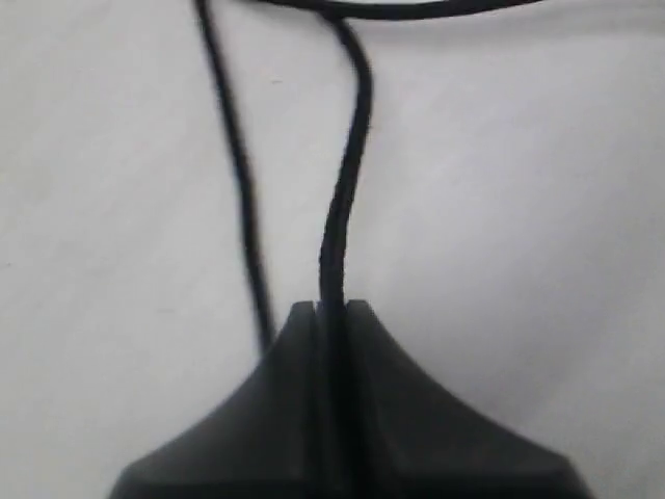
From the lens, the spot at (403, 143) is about 0.193 m away.
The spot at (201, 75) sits 0.213 m from the camera.
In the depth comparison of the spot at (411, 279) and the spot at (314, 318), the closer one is the spot at (314, 318).
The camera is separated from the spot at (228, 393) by 0.185 m.
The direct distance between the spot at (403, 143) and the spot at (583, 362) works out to 0.097 m.
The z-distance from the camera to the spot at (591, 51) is 0.190 m.
